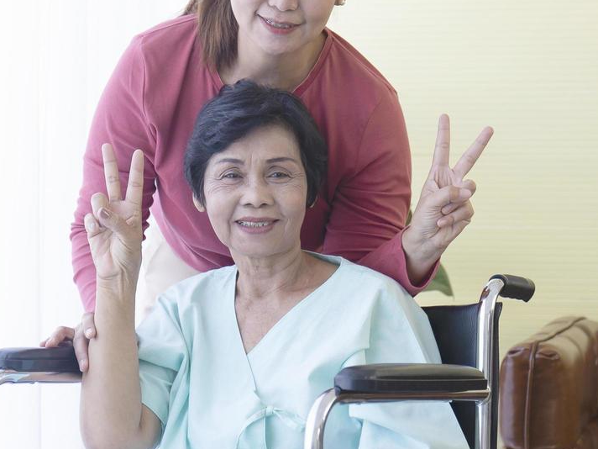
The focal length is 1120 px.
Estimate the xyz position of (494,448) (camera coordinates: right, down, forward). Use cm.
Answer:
(25, 29, 148)

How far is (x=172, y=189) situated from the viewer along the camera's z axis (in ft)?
5.94

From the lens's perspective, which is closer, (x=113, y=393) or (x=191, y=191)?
(x=113, y=393)

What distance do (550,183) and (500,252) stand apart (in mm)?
247

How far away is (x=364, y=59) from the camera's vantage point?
1.83m

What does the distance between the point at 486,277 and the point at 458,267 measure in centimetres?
9

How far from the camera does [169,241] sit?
6.67 ft

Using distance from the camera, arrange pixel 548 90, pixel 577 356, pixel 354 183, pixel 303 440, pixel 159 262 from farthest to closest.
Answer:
pixel 548 90 > pixel 577 356 > pixel 159 262 > pixel 354 183 > pixel 303 440

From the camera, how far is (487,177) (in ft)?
10.8

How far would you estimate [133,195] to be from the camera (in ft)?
4.92

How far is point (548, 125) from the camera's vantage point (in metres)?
3.27

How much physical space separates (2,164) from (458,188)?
1070 millimetres

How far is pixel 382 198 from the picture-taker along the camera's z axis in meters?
1.77

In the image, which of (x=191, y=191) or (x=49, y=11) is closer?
(x=191, y=191)

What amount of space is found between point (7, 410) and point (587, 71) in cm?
192

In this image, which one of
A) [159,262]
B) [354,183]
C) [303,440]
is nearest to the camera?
[303,440]

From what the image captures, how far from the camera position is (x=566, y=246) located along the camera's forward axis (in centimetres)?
327

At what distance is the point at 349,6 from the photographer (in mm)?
3346

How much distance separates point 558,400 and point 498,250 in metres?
0.83

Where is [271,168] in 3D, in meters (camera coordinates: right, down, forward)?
(-0.04, -0.08, 1.55)

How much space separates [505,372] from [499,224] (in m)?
0.81

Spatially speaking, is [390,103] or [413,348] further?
[390,103]

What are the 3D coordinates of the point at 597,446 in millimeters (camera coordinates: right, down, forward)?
(774, 575, 2952)
